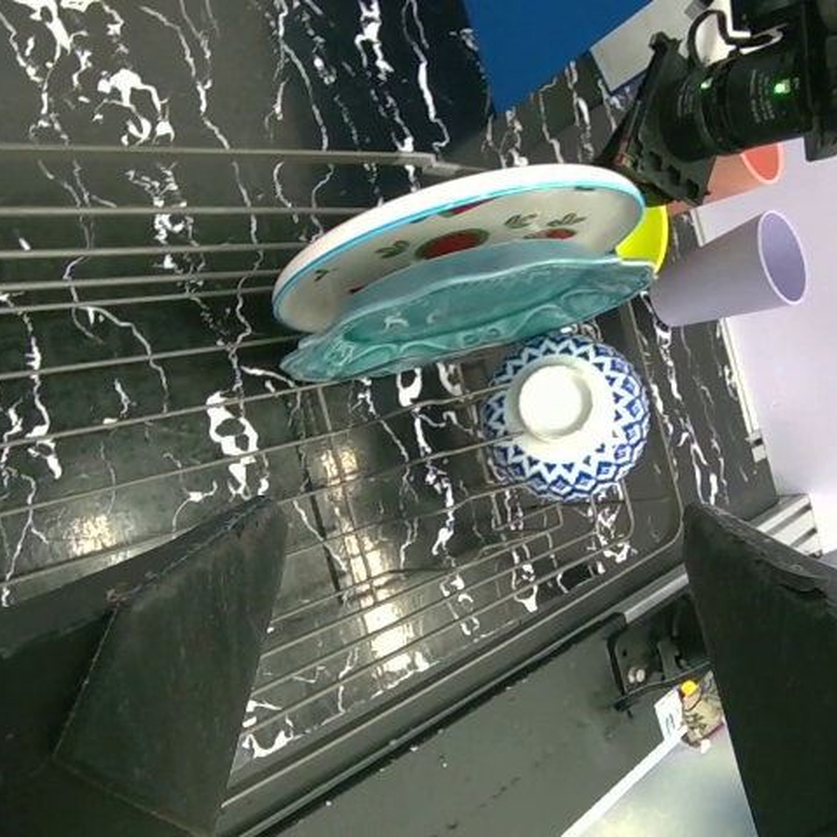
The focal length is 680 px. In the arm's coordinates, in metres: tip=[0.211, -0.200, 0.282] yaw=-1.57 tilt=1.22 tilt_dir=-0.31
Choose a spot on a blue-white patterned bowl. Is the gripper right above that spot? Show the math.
Blue-white patterned bowl: pixel (565, 428)
Spot straight below the gripper: (150, 555)
Offset right in the image ≈ 0.200 m
Offset up in the image ≈ 0.082 m
Image right, in the arm's axes = (cos(yaw), sin(yaw)) = (cos(-1.57), sin(-1.57)) = (0.001, -1.000)
Image up, in the arm's axes = (-sin(yaw), cos(yaw)) = (1.000, 0.001)
Move = offset right × image right + offset up × image up = 0.200 × (0.001, -1.000) + 0.082 × (1.000, 0.001) = (0.082, -0.200) m
New position = tip + move = (0.211, -0.200) + (0.082, -0.200) = (0.293, -0.400) m
Length of the move = √(0.082² + (-0.200)²) = 0.216 m
Lined up (within 0.02 m)? 0.216 ≥ 0.02, so no
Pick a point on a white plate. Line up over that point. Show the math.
White plate: pixel (588, 204)
Spot straight below the gripper: (150, 555)
Offset right in the image ≈ 0.150 m
Offset up in the image ≈ 0.184 m
Image right, in the arm's axes = (cos(yaw), sin(yaw)) = (cos(-1.57), sin(-1.57)) = (0.001, -1.000)
Image up, in the arm's axes = (-sin(yaw), cos(yaw)) = (1.000, 0.001)
Move = offset right × image right + offset up × image up = 0.150 × (0.001, -1.000) + 0.184 × (1.000, 0.001) = (0.184, -0.150) m
New position = tip + move = (0.211, -0.200) + (0.184, -0.150) = (0.395, -0.350) m
Length of the move = √(0.184² + (-0.150)²) = 0.237 m
Lined up before moving (within 0.02 m)? 0.237 ≥ 0.02, so no
